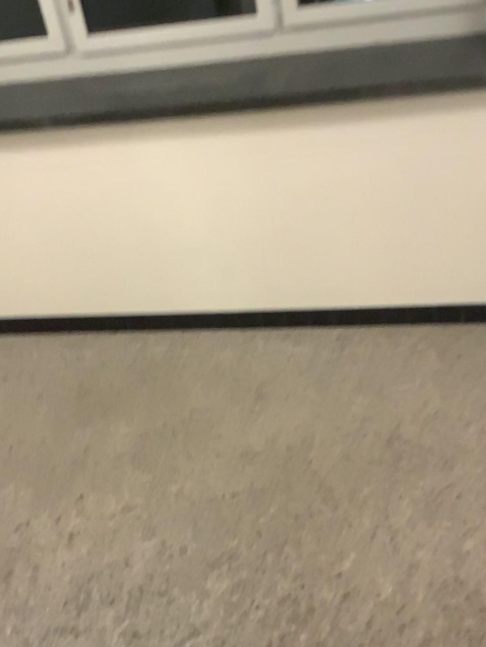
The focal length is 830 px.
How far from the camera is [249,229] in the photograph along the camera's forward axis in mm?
3193

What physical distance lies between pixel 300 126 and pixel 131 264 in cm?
92

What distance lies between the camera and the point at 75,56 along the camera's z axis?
3240 millimetres

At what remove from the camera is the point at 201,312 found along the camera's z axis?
3.44 metres

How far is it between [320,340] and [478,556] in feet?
3.90

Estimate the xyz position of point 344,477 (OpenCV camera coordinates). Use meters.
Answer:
(0.33, 0.51, 2.74)

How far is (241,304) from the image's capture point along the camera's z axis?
11.1ft

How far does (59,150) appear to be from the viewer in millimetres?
3118

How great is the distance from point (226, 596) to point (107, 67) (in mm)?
2003

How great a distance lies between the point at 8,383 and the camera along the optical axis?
11.3 feet

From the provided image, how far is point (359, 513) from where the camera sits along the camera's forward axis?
103 inches

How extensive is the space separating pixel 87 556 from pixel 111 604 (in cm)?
21

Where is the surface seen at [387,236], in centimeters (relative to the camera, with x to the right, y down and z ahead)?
(53, -32, 311)

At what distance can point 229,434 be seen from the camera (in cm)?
300

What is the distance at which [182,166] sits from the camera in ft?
10.1

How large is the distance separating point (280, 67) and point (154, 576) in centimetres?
183

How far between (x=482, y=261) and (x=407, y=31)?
2.83 feet

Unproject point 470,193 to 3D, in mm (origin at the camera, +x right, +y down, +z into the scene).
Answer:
(794, -453, 2960)
